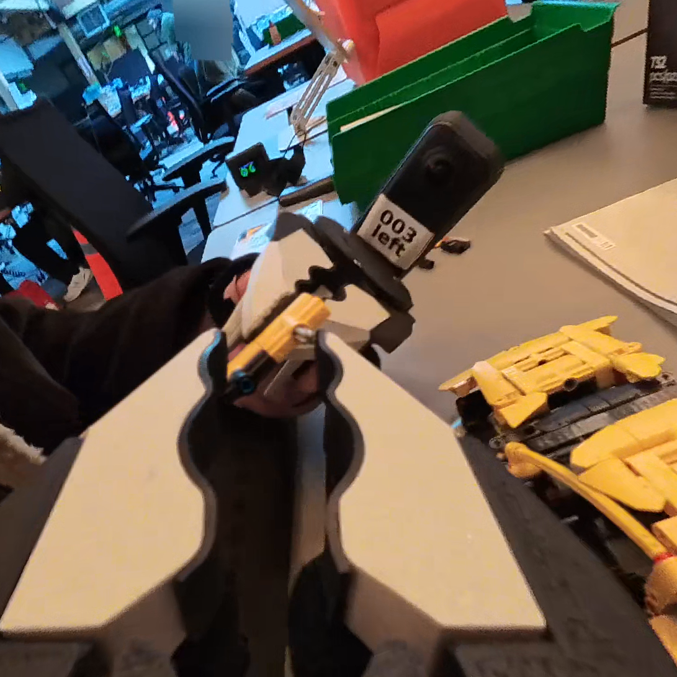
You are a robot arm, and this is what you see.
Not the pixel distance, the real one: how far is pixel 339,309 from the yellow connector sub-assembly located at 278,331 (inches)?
about 2.2 inches
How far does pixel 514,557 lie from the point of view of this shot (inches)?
about 2.8 inches
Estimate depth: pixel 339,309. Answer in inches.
about 8.5 inches
